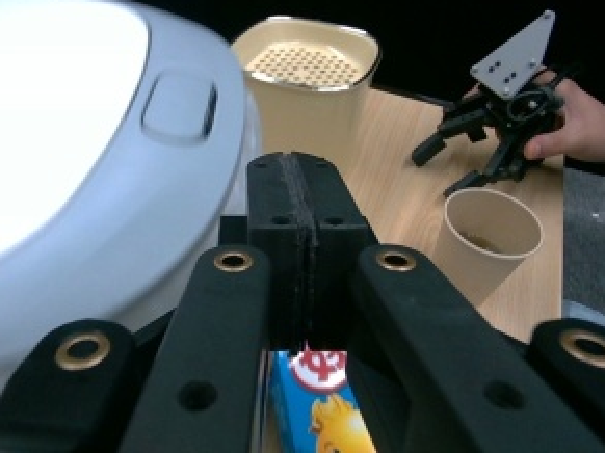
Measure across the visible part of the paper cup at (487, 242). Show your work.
True span ≈ 7.0 cm
Endpoints: (446, 199), (512, 268)
Span in the image = √((512 − 446)² + (268 − 199)²) = 95 px
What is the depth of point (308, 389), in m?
0.286
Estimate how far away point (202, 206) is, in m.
0.116
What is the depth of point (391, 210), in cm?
46.6
